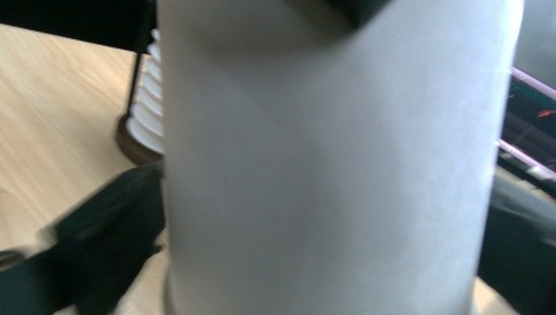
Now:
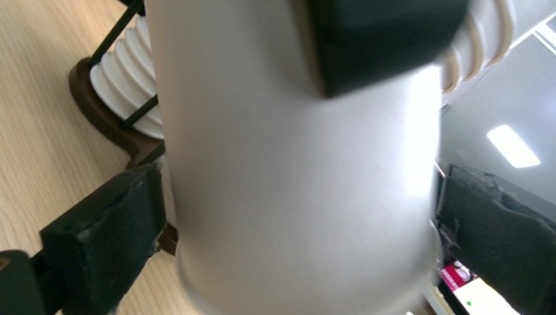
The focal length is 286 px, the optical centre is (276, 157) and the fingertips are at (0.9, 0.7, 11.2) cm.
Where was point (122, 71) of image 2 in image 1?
[148, 112]
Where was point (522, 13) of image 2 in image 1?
out of view
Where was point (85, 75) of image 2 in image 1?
[125, 129]
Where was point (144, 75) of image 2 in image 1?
[159, 103]
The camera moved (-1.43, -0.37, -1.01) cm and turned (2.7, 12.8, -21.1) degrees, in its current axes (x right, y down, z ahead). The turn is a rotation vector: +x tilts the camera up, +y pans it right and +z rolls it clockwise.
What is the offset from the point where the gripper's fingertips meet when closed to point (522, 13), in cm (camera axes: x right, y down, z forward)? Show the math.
In image 1: out of view, so can't triangulate
Depth by eye ≈ 16.5 cm
Right of the camera = (x - centre x) · depth / focal length = (522 - 276) · 16.5 / 286 = 14.2 cm
Down from the camera = (y - centre y) · depth / focal length = (13 - 157) · 16.5 / 286 = -8.3 cm
From the fingertips = (right, down, depth) - fingertips = (14.2, -8.3, 16.5) - (0.9, 0.7, 11.2) = (13.3, -9.0, 5.3) cm
Between the fingers? no
